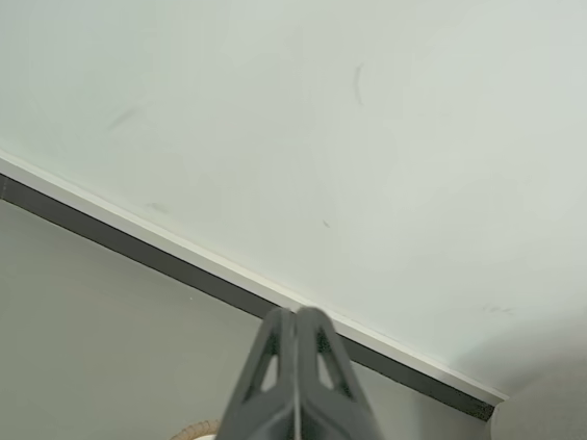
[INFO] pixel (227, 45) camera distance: 0.567 metres
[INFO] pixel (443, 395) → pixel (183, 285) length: 0.487 metres
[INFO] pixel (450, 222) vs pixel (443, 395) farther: pixel (443, 395)
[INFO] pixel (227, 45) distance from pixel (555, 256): 0.502 metres
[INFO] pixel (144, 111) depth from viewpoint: 0.615 metres
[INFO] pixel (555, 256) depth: 0.690 metres
